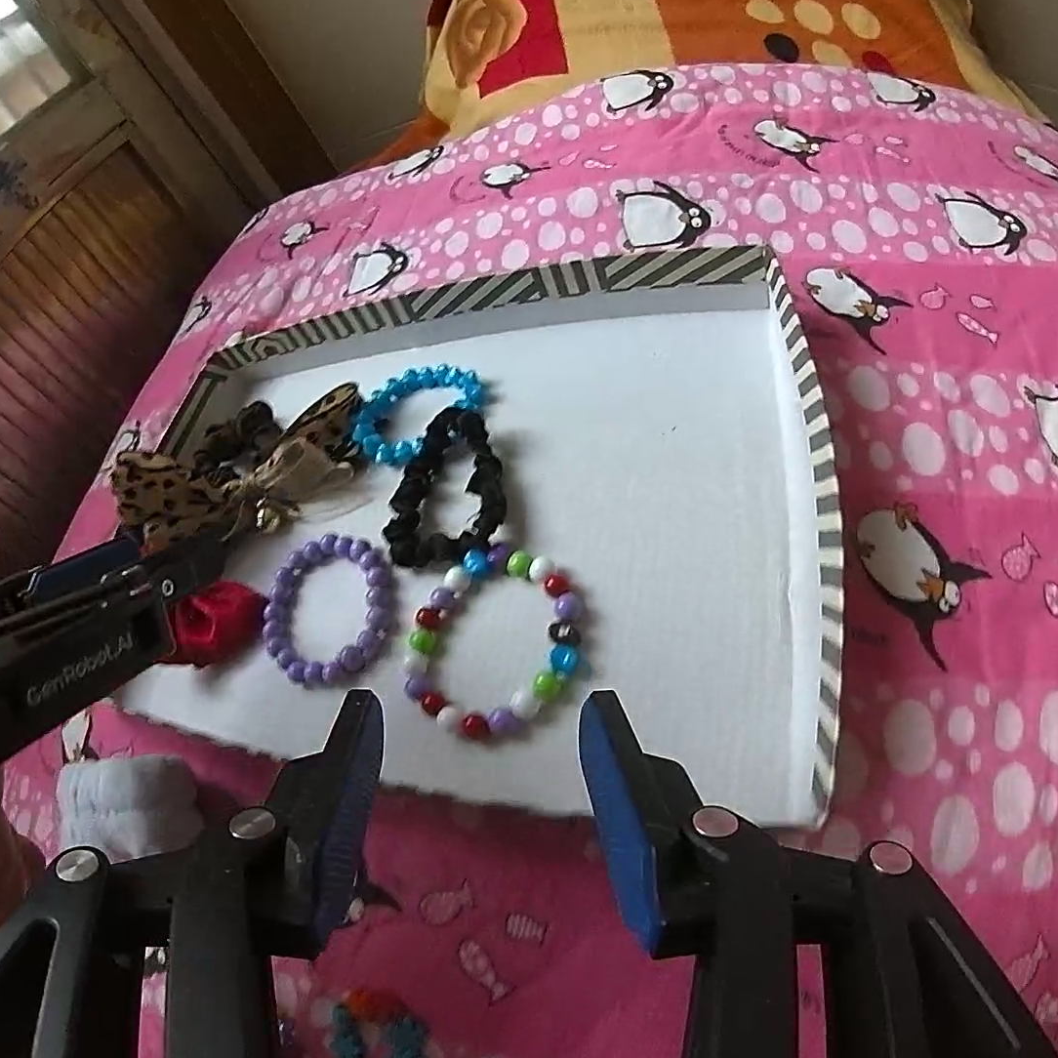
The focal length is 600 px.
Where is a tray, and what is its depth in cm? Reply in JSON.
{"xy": [658, 425], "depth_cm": 23.1}
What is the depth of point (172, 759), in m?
0.212
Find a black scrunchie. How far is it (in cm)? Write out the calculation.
Position in the image: (457, 425)
Edge pixels: (424, 567), (483, 420)
Size in the image = √((483 - 424)² + (567 - 420)²) = 158 px
Physical size ≈ 6.5 cm
Depth = focal length × physical size / size in the image = 600 × 6.5 / 158 = 24.7 cm
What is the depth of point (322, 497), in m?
0.284
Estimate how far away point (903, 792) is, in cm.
13.5
